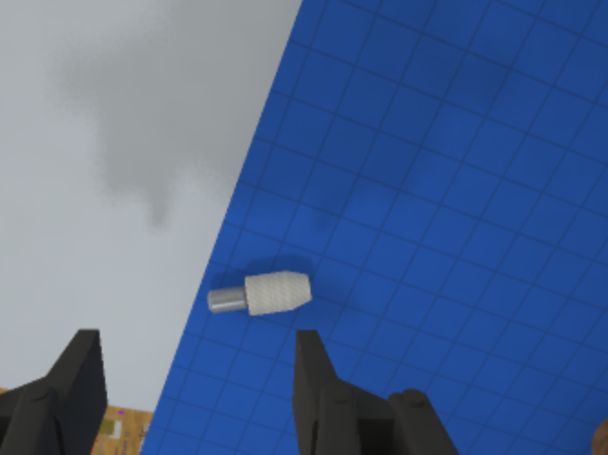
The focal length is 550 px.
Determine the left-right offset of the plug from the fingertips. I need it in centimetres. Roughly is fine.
right 2 cm

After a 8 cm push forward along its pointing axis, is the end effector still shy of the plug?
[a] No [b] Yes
[a] No

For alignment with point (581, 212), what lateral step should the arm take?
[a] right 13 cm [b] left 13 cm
[a] right 13 cm

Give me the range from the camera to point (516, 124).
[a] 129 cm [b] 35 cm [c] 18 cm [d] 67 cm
[c] 18 cm

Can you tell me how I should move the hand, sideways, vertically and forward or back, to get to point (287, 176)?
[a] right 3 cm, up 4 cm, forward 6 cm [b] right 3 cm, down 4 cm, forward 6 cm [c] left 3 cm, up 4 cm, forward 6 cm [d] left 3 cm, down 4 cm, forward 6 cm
[a] right 3 cm, up 4 cm, forward 6 cm

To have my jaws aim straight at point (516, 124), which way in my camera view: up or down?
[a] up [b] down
[a] up

